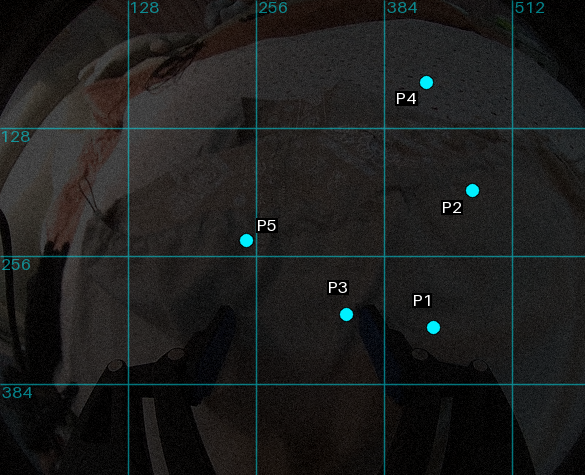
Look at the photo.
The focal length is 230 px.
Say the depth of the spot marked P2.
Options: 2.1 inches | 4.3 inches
4.3 inches
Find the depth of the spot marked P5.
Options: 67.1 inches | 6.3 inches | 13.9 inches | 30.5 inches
6.3 inches
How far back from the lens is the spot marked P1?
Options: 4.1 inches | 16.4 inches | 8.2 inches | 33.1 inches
4.1 inches
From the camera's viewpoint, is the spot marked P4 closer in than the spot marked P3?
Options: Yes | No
No
